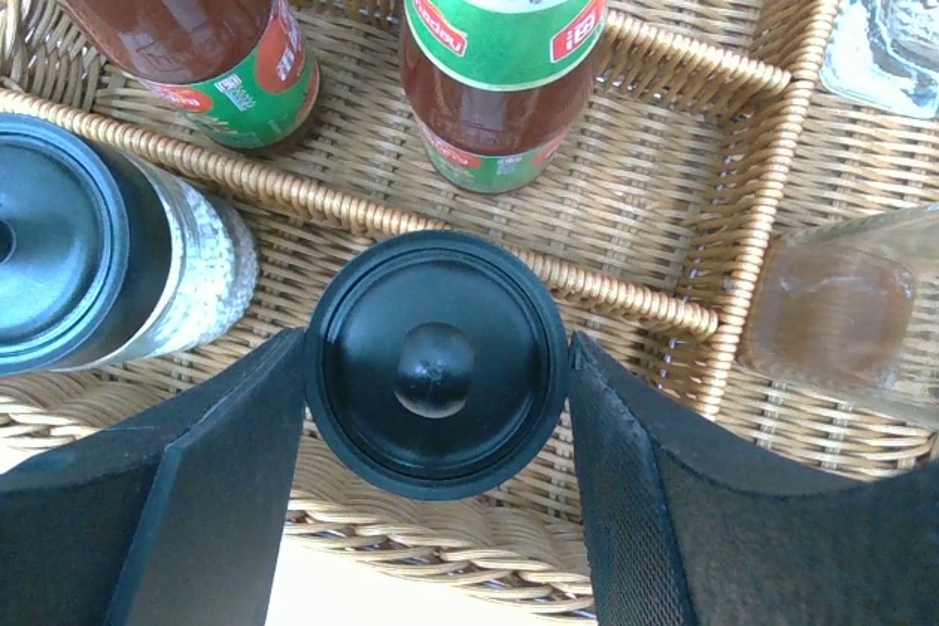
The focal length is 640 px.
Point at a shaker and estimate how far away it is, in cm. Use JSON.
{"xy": [45, 260], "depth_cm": 14.5}
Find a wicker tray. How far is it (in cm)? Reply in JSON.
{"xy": [638, 227], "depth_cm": 25.9}
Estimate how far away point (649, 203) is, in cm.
26.1
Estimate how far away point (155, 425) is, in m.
0.09
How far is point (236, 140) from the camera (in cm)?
23.4
